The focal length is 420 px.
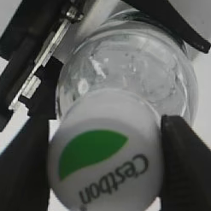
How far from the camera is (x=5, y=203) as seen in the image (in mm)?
79

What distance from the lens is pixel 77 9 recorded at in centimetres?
21.3

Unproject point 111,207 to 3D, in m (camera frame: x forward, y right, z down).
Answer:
(0.109, 0.002, 0.025)

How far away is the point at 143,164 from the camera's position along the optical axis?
107mm

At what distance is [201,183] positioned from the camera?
0.09 meters

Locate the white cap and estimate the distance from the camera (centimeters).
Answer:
[104,166], 10.7 centimeters

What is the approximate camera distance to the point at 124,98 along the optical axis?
0.375ft

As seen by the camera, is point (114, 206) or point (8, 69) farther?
point (8, 69)

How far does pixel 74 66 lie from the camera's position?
6.50 inches

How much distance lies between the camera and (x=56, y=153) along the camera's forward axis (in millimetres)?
111

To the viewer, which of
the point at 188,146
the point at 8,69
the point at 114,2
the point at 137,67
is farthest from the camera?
the point at 114,2

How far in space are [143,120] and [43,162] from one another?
2.8 centimetres

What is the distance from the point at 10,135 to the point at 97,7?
0.12 m

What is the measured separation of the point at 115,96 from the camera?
115mm

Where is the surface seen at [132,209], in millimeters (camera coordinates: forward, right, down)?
(110, 7, 26)

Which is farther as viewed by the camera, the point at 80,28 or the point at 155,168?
the point at 80,28

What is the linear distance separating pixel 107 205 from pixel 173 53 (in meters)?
0.08

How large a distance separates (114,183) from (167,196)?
1.5 centimetres
